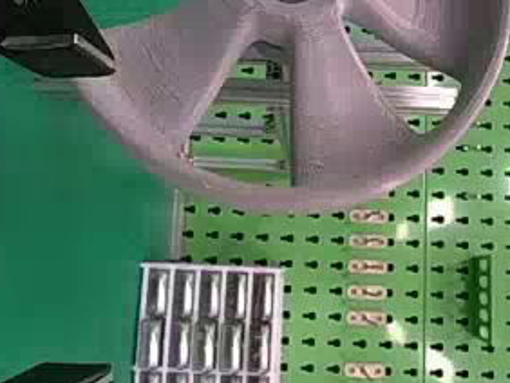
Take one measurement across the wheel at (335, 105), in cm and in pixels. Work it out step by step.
Actual span ≈ 22.5 cm
Endpoints: (91, 105), (483, 105)
Span in pixels = 483 − 91 = 392 px
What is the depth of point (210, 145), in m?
0.781
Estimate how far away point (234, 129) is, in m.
0.543
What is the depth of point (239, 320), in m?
0.598
